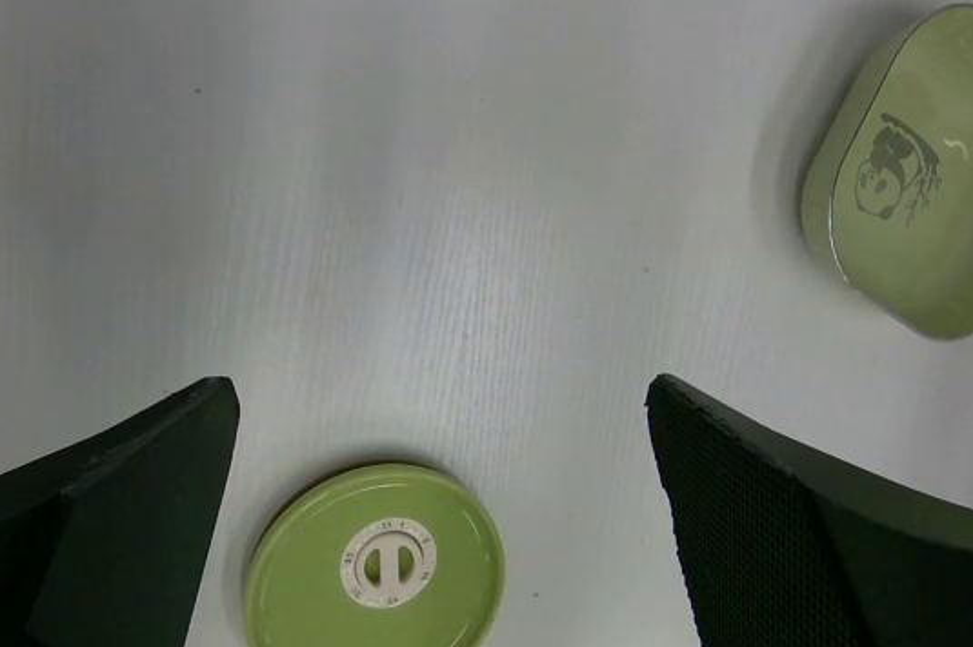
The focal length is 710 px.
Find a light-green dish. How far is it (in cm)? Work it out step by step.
Pixel: (904, 182)
Edge pixels: (902, 35), (902, 320)
Span in pixels = 320 − 35 = 285 px
Physical span ≈ 14.3 cm
Depth = focal length × physical span / span in pixels = 710 × 14.3 / 285 = 35.6 cm
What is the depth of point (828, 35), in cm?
33.7
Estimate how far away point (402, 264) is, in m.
0.293
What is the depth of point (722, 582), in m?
0.110
